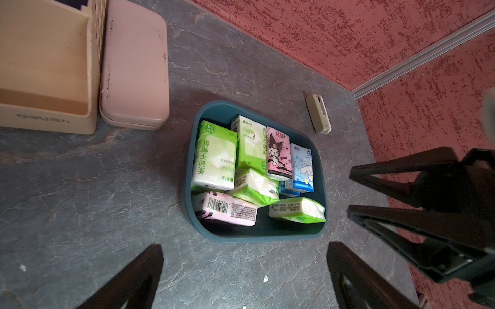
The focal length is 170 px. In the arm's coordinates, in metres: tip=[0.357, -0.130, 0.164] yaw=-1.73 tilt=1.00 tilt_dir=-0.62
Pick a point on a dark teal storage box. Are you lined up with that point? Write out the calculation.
Dark teal storage box: pixel (219, 112)
Spot straight below the gripper: (174, 239)
Offset right in the picture ≈ 0.024 m
Offset up in the picture ≈ 0.152 m
Picture right, in the arm's axes = (cos(yaw), sin(yaw)) = (cos(-1.73), sin(-1.73)) = (-0.159, -0.987)
Picture up, in the arm's axes = (-sin(yaw), cos(yaw)) = (0.987, -0.159)
Move = offset right × picture right + offset up × picture up = 0.024 × (-0.159, -0.987) + 0.152 × (0.987, -0.159) = (0.146, -0.048) m
Goal = tip + move = (0.357, -0.130) + (0.146, -0.048) = (0.503, -0.178) m
Length of the move = √(0.146² + (-0.048)²) = 0.154 m
Lined up (within 0.02 m)? 0.154 ≥ 0.02, so no
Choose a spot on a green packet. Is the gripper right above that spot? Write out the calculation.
Green packet: pixel (256, 189)
Spot straight below the gripper: (174, 239)
Offset right in the picture ≈ 0.070 m
Offset up in the picture ≈ 0.053 m
Picture right, in the arm's axes = (cos(yaw), sin(yaw)) = (cos(-1.73), sin(-1.73)) = (-0.159, -0.987)
Picture up, in the arm's axes = (-sin(yaw), cos(yaw)) = (0.987, -0.159)
Move = offset right × picture right + offset up × picture up = 0.070 × (-0.159, -0.987) + 0.053 × (0.987, -0.159) = (0.041, -0.078) m
Goal = tip + move = (0.357, -0.130) + (0.041, -0.078) = (0.398, -0.208) m
Length of the move = √(0.041² + (-0.078)²) = 0.088 m
Lined up (within 0.02 m)? 0.088 ≥ 0.02, so no
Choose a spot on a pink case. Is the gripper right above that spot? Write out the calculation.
Pink case: pixel (134, 98)
Spot straight below the gripper: (174, 239)
Offset right in the picture ≈ -0.073 m
Offset up in the picture ≈ 0.144 m
Picture right, in the arm's axes = (cos(yaw), sin(yaw)) = (cos(-1.73), sin(-1.73)) = (-0.159, -0.987)
Picture up, in the arm's axes = (-sin(yaw), cos(yaw)) = (0.987, -0.159)
Move = offset right × picture right + offset up × picture up = -0.073 × (-0.159, -0.987) + 0.144 × (0.987, -0.159) = (0.154, 0.049) m
Goal = tip + move = (0.357, -0.130) + (0.154, 0.049) = (0.511, -0.081) m
Length of the move = √(0.154² + 0.049²) = 0.162 m
Lined up (within 0.02 m)? 0.162 ≥ 0.02, so no
